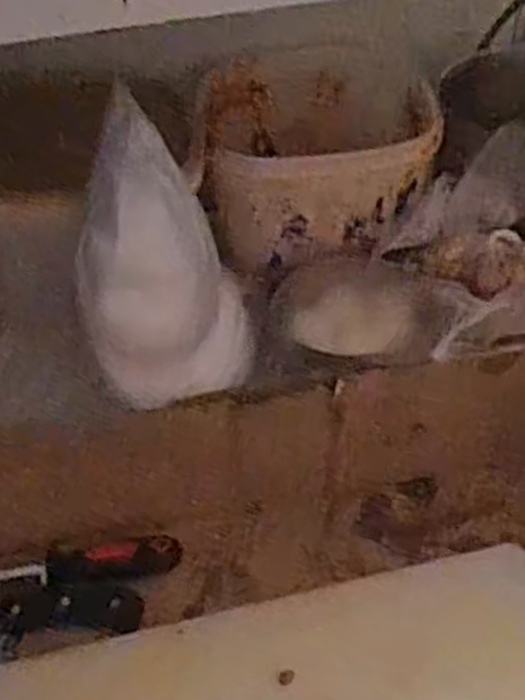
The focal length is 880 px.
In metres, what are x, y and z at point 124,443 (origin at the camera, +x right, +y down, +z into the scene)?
(-0.110, 0.074, 0.697)

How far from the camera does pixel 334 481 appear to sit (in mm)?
769

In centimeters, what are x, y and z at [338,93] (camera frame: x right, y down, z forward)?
(7.9, -27.1, 93.4)

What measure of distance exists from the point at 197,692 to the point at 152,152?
0.386 metres

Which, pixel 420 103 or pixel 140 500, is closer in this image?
pixel 140 500

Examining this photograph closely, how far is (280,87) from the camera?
2.964ft

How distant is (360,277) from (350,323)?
0.053 metres

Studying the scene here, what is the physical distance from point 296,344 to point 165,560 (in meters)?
0.211

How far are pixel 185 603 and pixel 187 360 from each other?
20.8 centimetres

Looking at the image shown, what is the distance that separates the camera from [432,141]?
79.5cm

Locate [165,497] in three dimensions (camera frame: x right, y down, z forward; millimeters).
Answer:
(-80, 121, 720)

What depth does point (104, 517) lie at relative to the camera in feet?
2.299

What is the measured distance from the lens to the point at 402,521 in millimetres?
784

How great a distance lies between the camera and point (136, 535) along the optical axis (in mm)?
711

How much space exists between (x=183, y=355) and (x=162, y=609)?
21.3 cm

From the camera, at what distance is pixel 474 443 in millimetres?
783

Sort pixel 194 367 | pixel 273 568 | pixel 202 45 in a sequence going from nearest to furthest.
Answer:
pixel 194 367 → pixel 273 568 → pixel 202 45

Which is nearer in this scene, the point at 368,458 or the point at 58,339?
the point at 368,458

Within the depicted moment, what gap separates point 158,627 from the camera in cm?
70.0

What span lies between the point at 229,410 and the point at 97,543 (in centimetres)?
15.1

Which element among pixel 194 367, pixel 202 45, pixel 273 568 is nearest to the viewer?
pixel 194 367

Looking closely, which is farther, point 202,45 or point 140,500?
point 202,45

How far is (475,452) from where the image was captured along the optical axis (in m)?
0.783
